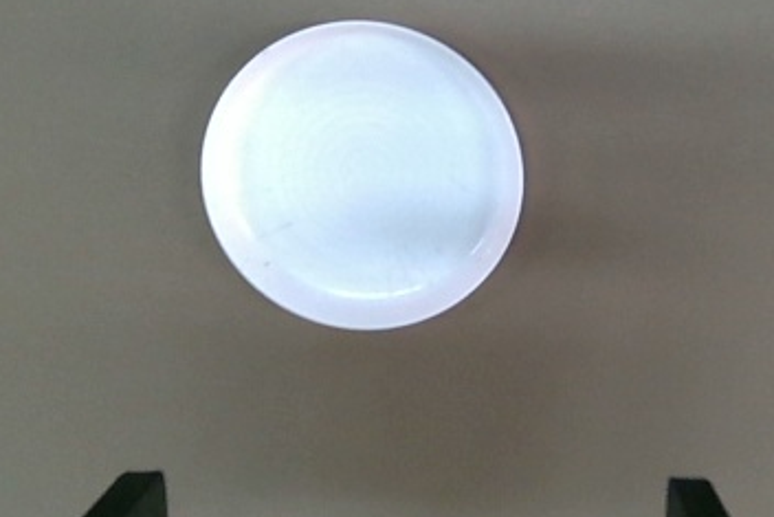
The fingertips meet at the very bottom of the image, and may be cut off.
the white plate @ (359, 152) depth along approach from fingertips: 0.346 m
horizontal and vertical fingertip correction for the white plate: 0.057 m to the left, 0.041 m up
